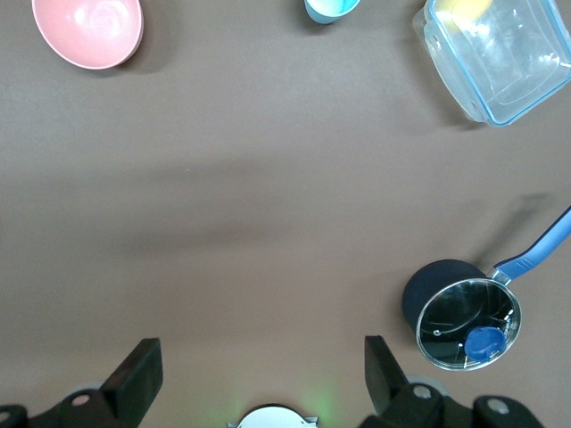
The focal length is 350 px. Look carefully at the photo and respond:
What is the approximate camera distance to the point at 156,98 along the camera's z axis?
0.52 m

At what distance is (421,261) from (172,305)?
448mm

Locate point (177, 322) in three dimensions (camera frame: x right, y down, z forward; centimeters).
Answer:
(-19.9, 19.5, 62.5)

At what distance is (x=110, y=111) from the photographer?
521 millimetres

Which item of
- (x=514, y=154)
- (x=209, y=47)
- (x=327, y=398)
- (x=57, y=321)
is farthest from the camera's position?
(x=327, y=398)

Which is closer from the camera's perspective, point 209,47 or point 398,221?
point 209,47

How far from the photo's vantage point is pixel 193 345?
64.0 cm

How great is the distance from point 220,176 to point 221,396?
43.7 cm

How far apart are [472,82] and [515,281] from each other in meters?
0.38

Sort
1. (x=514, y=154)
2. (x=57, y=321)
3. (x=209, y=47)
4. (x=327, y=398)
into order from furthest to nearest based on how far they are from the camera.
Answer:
(x=327, y=398) > (x=57, y=321) > (x=514, y=154) > (x=209, y=47)

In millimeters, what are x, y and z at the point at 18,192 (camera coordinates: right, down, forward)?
(-435, -38, 551)

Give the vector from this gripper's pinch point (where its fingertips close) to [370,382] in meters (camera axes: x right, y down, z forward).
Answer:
(0.045, 0.008, -0.024)

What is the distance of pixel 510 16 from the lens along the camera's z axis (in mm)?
462

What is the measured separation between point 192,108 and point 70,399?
1.575ft

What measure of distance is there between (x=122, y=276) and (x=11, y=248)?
0.619ft

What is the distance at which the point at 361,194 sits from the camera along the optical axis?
567 mm

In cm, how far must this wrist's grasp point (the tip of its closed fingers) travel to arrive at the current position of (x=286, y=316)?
48.0

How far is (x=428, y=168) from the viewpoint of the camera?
1.827ft

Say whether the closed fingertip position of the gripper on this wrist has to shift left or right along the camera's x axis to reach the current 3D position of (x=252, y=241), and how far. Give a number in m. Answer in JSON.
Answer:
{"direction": "left", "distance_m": 0.048}

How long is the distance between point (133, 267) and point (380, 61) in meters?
0.52

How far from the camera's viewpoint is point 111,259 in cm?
58.8

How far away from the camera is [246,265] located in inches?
23.51

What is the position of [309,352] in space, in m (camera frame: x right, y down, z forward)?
(0.041, 0.259, 0.650)

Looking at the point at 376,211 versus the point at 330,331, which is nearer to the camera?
the point at 376,211

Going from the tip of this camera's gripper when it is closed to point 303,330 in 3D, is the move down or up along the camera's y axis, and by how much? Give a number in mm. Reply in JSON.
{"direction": "down", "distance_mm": 153}

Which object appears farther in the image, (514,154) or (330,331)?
(330,331)

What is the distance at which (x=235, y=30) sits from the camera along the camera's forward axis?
49.4 centimetres
